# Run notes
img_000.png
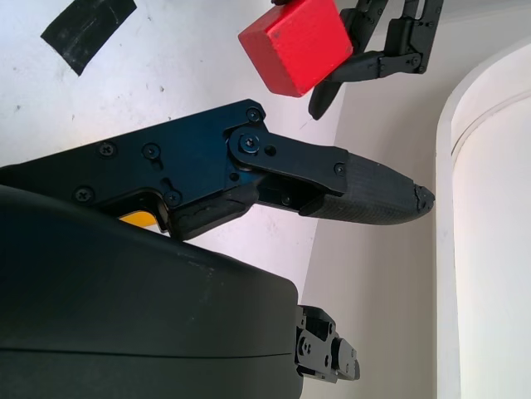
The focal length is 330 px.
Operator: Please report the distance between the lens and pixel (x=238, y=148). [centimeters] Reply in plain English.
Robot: It's 8.3 cm away.
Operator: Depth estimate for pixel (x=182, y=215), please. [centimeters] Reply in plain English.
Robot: I'd say 7.9 cm.
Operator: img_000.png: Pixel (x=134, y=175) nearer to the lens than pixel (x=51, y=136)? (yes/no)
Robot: Yes.
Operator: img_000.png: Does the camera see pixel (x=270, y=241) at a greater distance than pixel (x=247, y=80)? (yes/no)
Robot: Yes.
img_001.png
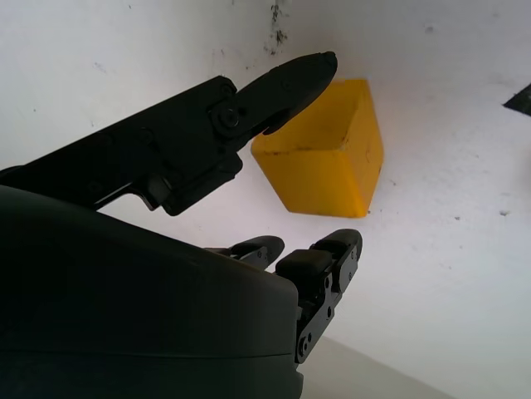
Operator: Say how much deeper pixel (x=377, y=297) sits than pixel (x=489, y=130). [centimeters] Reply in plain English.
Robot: Close to 20.2 cm.
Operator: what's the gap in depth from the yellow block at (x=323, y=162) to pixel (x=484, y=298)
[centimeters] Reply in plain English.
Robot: Around 12.3 cm deeper.
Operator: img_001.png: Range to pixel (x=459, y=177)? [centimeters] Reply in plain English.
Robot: Close to 17.7 cm.
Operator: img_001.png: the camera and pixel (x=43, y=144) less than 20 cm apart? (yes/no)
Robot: No.
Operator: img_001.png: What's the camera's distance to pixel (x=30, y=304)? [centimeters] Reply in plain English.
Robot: Close to 4.8 cm.
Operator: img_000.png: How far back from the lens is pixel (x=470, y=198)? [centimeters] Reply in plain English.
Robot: It's roughly 68.4 cm from the lens.
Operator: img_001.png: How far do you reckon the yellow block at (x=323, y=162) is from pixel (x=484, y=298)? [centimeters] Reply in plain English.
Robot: Just about 21.8 cm.
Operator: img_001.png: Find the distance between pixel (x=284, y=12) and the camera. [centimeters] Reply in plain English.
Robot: Somewhere near 15.0 cm.
